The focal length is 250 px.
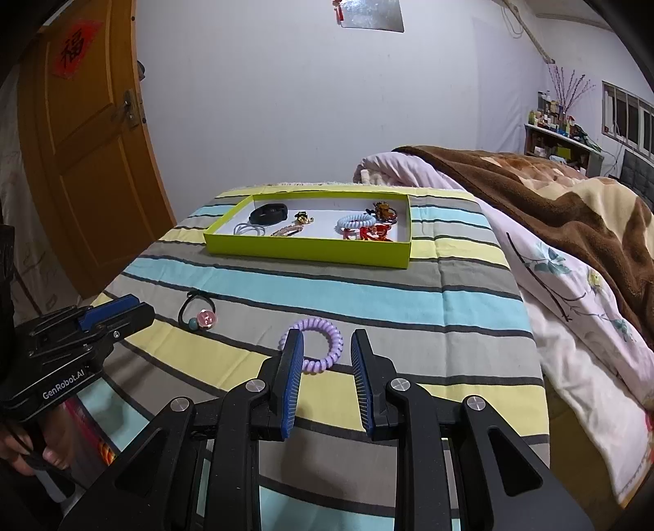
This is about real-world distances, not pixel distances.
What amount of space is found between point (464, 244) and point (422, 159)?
1.496 ft

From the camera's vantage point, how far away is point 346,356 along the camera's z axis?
19.6 centimetres

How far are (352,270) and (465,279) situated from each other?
0.417ft

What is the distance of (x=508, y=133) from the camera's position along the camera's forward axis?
4.659ft

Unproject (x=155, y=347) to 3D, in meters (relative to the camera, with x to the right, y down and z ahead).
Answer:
(-0.179, 0.077, 0.213)

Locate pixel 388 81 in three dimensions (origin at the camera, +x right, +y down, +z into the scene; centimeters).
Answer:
(36.2, -111.1, 110.1)

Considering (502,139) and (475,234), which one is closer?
(475,234)

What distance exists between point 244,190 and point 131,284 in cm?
35.5

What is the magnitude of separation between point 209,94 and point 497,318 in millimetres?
1463

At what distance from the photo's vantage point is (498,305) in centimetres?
20.7

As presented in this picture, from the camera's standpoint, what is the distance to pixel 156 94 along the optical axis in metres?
0.859

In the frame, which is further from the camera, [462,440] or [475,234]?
[475,234]

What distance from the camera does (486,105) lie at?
1255mm

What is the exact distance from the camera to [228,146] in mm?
1166

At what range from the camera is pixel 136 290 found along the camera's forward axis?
293 mm

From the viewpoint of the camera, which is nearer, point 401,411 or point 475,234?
point 401,411

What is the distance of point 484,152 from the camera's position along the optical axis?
0.733 meters
